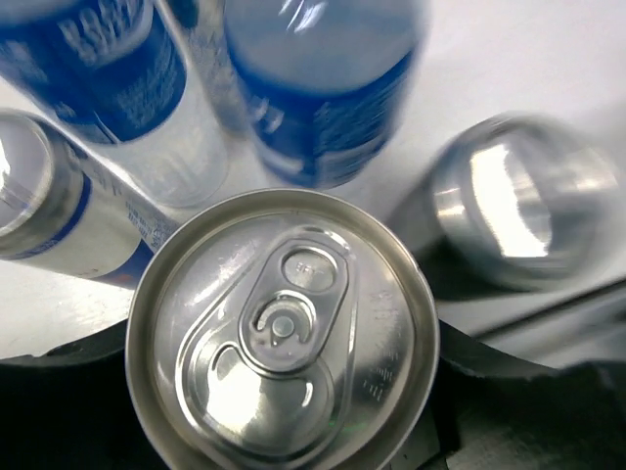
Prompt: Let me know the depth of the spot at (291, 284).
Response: About 68 millimeters.

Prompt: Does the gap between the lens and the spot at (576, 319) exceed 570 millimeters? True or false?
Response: False

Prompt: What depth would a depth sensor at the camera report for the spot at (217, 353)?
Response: Somewhere near 66 millimeters.

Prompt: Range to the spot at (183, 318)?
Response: Its depth is about 72 millimeters.

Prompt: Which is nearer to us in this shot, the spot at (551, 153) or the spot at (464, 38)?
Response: The spot at (551, 153).

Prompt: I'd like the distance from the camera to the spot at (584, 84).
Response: The camera is 282 millimeters from the spot at (584, 84).

